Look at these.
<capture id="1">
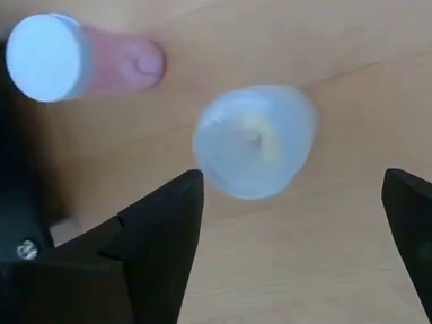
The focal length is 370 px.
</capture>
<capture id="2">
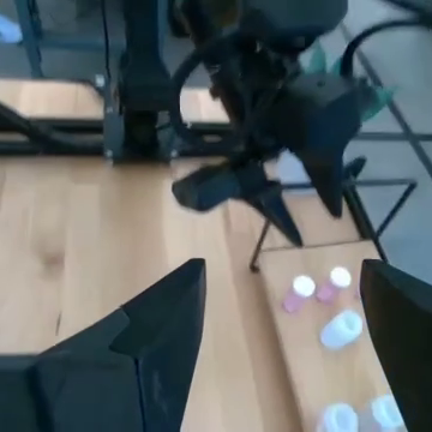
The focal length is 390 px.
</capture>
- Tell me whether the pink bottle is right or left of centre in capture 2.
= right
